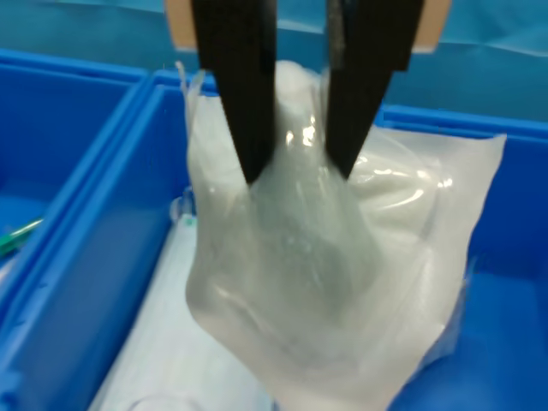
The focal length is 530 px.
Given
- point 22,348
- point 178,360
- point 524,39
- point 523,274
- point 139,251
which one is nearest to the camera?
point 22,348

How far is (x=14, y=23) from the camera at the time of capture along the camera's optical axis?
497 mm

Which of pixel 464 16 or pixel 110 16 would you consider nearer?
pixel 464 16

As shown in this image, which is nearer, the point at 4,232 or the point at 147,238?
the point at 147,238

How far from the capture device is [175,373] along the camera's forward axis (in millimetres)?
321

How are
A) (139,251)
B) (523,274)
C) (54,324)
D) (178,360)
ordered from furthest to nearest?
(523,274), (139,251), (178,360), (54,324)

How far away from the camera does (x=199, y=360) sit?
328 mm

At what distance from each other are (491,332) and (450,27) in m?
0.246

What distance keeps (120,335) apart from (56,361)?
83 millimetres

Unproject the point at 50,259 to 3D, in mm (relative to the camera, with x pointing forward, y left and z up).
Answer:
(262, 111, -27)

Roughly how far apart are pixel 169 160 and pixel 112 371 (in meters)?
0.153

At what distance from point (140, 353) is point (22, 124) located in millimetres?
209

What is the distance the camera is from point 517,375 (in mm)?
351

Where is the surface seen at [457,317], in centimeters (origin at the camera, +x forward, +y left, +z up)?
(32.0, -10.9, -6.8)

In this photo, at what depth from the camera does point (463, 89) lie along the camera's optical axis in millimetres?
475

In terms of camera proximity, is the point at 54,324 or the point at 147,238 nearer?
the point at 54,324

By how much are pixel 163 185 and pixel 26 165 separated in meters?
0.136

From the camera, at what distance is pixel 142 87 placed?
359 mm

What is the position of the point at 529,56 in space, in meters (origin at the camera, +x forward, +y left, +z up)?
(0.449, -0.213, 0.124)

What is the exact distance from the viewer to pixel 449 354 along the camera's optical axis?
1.177ft

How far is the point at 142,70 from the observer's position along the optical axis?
37.1 centimetres

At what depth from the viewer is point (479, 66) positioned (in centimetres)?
46.0

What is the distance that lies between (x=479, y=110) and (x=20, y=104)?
38.7 cm
